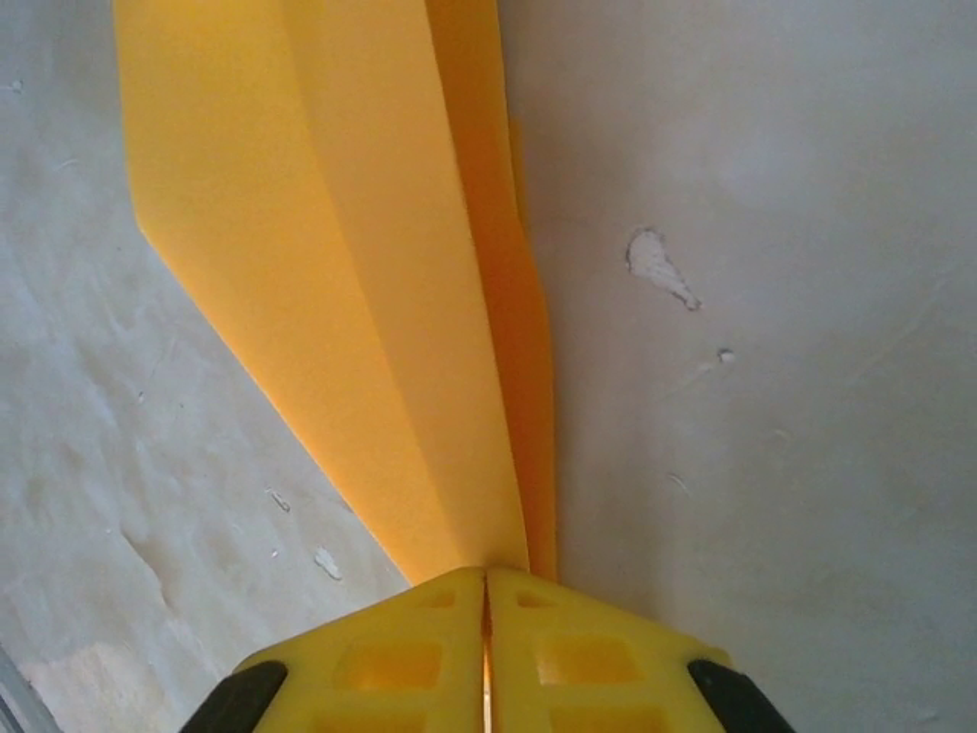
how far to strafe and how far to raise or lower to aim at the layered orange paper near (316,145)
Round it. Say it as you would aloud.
Three centimetres left; six centimetres up.
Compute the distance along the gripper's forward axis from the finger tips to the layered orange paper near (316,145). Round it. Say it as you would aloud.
Four centimetres.
